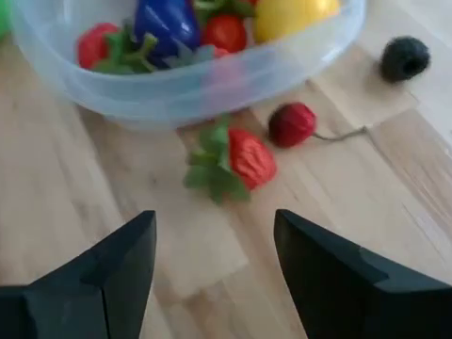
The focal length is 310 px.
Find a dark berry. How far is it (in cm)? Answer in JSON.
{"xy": [403, 56], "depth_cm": 16.5}
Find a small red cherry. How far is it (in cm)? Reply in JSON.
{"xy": [293, 123], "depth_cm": 14.8}
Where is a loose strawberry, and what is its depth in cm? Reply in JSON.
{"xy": [241, 160], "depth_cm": 13.2}
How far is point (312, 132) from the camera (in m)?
0.151
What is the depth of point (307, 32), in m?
0.129
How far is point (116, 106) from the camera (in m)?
0.122
